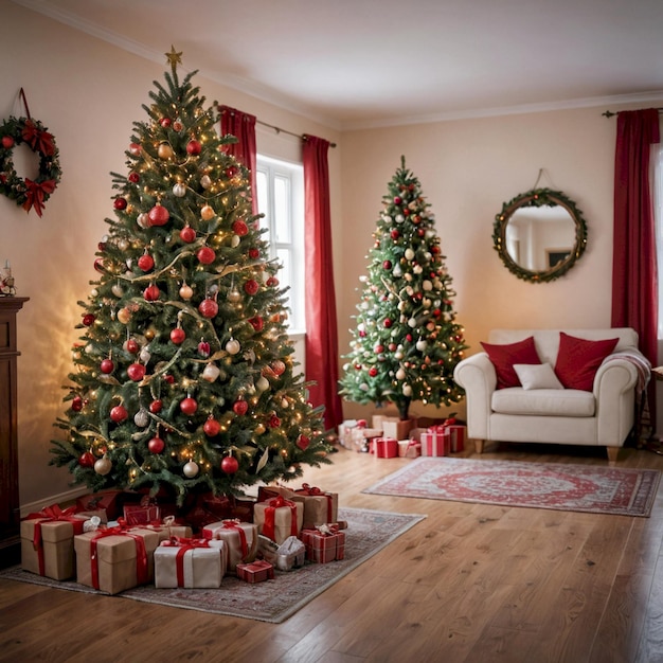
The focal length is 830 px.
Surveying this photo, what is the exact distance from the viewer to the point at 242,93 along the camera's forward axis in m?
6.48

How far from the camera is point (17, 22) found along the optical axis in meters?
4.55

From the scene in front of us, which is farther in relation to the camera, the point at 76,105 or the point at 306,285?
the point at 306,285

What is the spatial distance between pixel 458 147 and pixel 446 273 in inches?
54.8

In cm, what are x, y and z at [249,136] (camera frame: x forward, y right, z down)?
(637, -63, -149)

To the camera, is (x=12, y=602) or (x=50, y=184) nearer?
(x=12, y=602)

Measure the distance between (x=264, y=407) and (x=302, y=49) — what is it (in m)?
2.57

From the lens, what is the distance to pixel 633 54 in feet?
19.0

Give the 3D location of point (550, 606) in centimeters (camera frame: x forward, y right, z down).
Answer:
(324, 85, 107)

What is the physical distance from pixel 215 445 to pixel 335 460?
7.88ft

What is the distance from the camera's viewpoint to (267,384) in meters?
4.27

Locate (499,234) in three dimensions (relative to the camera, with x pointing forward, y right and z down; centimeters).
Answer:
(742, 149, -86)

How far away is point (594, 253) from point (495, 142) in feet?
4.41

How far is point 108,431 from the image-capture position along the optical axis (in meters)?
4.22

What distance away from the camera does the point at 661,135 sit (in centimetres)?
689

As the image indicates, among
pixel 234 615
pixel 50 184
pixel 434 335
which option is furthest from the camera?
pixel 434 335

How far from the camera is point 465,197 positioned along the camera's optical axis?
7.64 meters

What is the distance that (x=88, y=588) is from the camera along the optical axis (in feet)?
11.6

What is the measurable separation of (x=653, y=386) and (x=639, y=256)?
108 cm

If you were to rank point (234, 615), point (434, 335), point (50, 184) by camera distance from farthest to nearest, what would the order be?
point (434, 335)
point (50, 184)
point (234, 615)

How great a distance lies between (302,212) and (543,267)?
7.19ft

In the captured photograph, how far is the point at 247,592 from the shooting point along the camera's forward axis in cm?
346
